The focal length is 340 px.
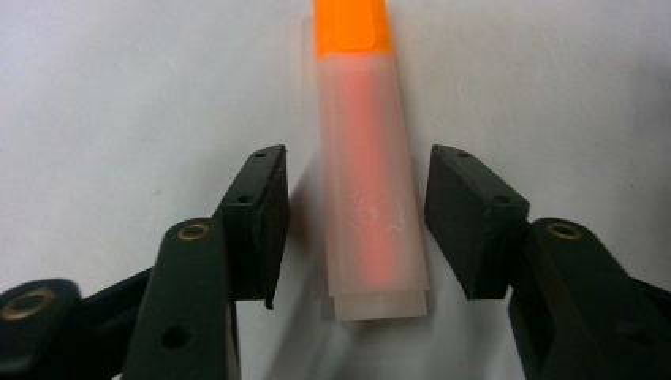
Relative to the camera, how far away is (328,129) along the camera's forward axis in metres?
0.104

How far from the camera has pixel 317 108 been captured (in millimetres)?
120

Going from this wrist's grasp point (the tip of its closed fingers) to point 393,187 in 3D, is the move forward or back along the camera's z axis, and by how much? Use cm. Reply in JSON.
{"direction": "back", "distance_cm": 1.8}

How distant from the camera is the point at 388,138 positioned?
0.325ft

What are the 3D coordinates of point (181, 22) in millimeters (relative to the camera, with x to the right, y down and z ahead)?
(-61, -66, 134)

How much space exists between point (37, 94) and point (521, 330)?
0.547 feet

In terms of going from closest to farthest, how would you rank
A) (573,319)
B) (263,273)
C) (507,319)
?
(573,319)
(263,273)
(507,319)

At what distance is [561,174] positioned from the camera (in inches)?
4.37

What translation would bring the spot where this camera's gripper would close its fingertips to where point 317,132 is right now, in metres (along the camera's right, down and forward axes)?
(-0.016, -0.022, 0.005)

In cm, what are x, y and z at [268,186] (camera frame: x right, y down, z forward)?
(-1.5, -0.1, 7.9)

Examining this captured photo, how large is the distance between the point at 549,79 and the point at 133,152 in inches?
5.85

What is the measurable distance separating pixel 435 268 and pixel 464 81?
6.9 centimetres

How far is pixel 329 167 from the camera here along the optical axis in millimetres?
100

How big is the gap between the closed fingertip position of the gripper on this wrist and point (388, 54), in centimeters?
4.7

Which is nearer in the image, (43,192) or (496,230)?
(496,230)

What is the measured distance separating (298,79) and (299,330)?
0.275 feet

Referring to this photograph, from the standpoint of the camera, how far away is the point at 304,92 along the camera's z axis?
0.122 metres

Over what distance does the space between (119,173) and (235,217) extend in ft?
0.212

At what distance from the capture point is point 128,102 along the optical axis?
0.121m

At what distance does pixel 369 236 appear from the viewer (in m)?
0.089

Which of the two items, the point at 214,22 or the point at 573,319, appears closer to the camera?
the point at 573,319

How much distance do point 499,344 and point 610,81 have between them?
104 millimetres

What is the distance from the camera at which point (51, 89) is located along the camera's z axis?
0.123 m

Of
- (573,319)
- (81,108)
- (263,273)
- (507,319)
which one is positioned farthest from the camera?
(81,108)

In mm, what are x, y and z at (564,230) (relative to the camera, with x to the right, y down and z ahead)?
(47, 8, 70)

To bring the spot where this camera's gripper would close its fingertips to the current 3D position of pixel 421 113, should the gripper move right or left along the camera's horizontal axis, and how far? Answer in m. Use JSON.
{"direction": "right", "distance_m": 0.020}
